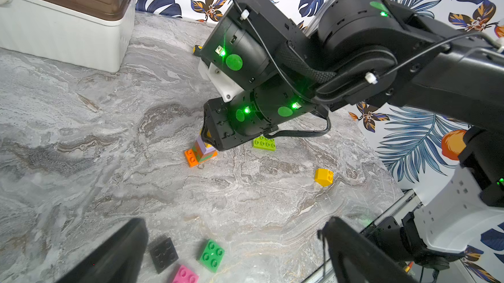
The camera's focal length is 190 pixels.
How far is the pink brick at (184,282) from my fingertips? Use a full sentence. Right now, the pink brick at (184,282) is 261 millimeters from the gripper tips.
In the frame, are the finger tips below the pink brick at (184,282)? No.
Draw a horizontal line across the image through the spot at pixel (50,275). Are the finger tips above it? Yes.
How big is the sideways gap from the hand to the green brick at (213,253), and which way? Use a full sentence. The left/right gap between the gripper fingers and the green brick at (213,253) measures 37 millimeters to the left.
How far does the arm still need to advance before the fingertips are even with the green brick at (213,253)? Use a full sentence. The axial distance from the jaws to the green brick at (213,253) is 122 millimeters.
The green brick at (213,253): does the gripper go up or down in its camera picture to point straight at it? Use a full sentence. Aiming the end effector at the green brick at (213,253) requires, in the camera image, a move down.
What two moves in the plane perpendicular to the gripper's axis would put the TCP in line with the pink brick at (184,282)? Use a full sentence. The gripper should go 75 millimeters to the left and 235 millimeters down.
